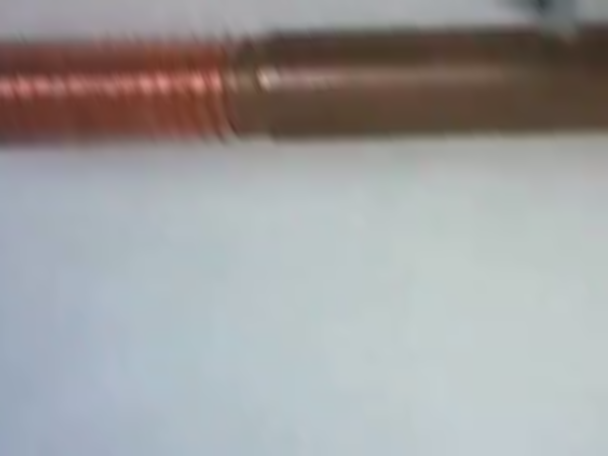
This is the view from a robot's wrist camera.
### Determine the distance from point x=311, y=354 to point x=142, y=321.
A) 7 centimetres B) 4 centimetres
B) 4 centimetres

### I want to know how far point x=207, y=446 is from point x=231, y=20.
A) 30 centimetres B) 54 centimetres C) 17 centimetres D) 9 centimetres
D) 9 centimetres

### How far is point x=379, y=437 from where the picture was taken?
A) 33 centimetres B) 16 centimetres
B) 16 centimetres

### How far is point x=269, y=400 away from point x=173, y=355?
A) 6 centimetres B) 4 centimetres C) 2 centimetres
C) 2 centimetres

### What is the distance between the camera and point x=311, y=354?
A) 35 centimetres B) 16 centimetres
B) 16 centimetres

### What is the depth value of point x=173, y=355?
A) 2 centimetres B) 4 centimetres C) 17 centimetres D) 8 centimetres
C) 17 centimetres

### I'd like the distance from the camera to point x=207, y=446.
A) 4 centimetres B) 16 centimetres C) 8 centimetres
B) 16 centimetres

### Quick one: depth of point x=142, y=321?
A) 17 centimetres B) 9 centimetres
A) 17 centimetres

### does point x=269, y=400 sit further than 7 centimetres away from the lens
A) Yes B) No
A) Yes

